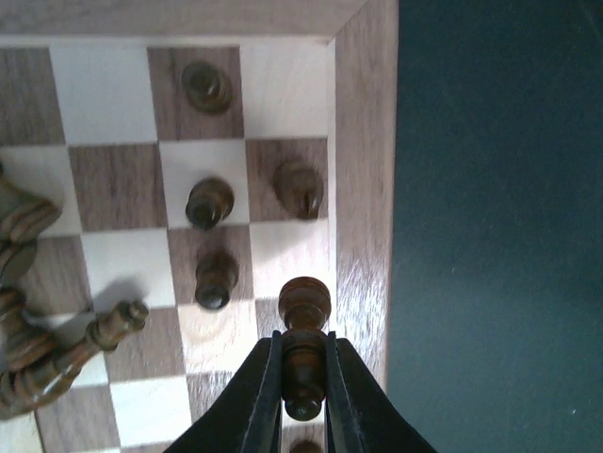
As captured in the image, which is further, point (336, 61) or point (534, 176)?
point (534, 176)

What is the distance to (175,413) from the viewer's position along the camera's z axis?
15.2cm

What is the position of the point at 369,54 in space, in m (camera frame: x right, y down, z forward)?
(0.023, -0.061, 0.129)

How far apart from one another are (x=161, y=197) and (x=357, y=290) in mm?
83

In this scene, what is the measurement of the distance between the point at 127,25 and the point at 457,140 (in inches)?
5.39

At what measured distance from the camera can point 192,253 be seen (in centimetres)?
13.7

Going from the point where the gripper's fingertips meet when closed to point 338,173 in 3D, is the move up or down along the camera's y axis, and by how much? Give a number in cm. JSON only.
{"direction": "up", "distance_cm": 5.4}

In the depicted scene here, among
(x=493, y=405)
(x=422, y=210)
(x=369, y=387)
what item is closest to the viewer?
(x=369, y=387)

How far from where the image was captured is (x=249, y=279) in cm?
14.3

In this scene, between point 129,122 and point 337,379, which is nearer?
point 337,379

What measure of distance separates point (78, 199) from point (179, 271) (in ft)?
0.14

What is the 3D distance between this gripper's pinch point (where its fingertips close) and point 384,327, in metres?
0.07

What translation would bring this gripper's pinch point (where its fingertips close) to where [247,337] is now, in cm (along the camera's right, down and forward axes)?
(-2.3, 1.0, 5.3)

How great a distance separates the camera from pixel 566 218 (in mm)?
182

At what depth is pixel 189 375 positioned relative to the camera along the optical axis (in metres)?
0.15

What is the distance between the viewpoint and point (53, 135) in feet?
0.40

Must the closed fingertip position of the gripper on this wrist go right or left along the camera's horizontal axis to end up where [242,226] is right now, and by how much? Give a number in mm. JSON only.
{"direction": "left", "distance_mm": 23}

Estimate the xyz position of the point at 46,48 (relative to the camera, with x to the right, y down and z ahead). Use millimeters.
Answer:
(-81, -57, 116)

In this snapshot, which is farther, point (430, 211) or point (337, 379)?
point (430, 211)

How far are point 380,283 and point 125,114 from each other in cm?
11.3

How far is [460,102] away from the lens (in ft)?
0.53

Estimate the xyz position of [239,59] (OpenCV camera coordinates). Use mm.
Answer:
(-21, -57, 124)

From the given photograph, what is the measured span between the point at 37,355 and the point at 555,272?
9.10 inches

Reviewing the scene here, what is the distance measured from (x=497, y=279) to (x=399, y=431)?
15.6 cm

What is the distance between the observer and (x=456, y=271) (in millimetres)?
181

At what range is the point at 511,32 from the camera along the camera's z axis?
15.7 cm

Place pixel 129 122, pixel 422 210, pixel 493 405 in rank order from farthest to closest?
1. pixel 493 405
2. pixel 422 210
3. pixel 129 122
